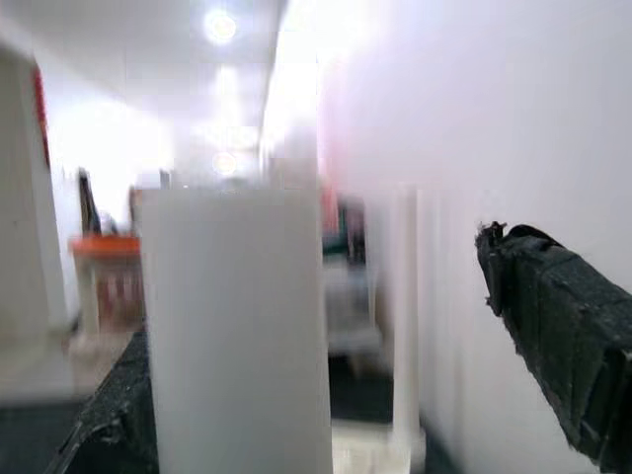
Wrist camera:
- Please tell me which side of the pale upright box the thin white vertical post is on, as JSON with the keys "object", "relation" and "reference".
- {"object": "thin white vertical post", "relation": "to the right of", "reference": "pale upright box"}
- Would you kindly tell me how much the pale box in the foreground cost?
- Sorry, the photo can't show its price.
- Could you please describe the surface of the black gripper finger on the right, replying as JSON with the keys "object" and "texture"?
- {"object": "black gripper finger on the right", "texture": "wrinkled and rough, with ragged edges at the tip"}
- What is the depth value of the spot at [238, 327]?
- 61 mm
